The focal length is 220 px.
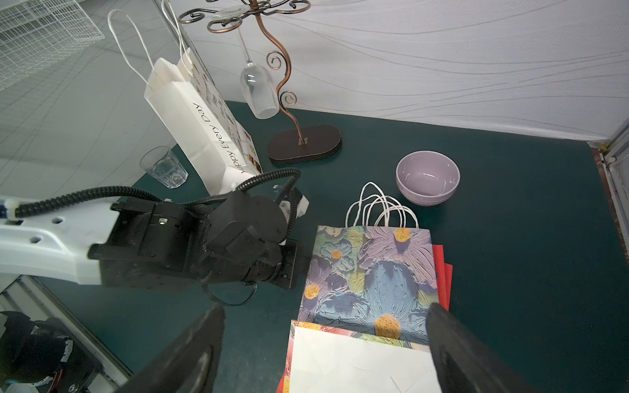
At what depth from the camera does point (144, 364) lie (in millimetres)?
380

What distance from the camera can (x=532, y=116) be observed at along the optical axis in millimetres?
509

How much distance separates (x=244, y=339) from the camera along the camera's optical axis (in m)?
0.375

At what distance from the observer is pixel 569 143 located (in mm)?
485

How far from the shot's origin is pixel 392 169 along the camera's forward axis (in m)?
0.533

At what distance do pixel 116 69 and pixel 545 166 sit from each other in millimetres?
1104

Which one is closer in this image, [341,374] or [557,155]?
[341,374]

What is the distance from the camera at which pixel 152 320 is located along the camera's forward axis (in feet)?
1.385

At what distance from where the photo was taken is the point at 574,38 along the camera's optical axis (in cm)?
39.9

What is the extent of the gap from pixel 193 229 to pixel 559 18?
26.52 inches

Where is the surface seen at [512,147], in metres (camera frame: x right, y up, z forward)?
(0.434, 0.094, 0.506)

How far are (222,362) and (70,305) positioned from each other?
1.295ft

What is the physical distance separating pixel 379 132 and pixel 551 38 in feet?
1.177

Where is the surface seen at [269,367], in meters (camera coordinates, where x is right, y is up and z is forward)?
(-0.083, -0.257, 0.345)

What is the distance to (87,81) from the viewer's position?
58.5 centimetres

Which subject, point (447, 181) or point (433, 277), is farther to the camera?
point (447, 181)

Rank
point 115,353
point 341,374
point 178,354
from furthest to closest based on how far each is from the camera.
point 115,353 → point 341,374 → point 178,354

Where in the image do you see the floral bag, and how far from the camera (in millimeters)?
[371,279], 356 millimeters
